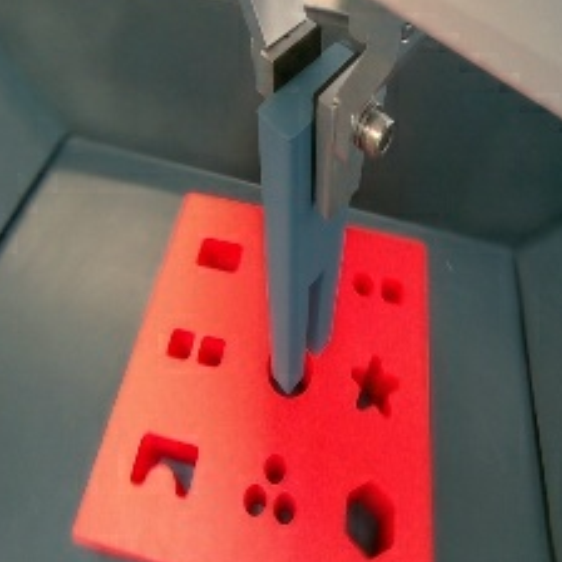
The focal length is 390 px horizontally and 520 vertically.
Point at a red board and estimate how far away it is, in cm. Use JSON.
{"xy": [329, 477], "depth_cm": 26.8}
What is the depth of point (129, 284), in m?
0.386
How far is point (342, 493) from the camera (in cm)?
26.4
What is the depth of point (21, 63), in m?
0.432
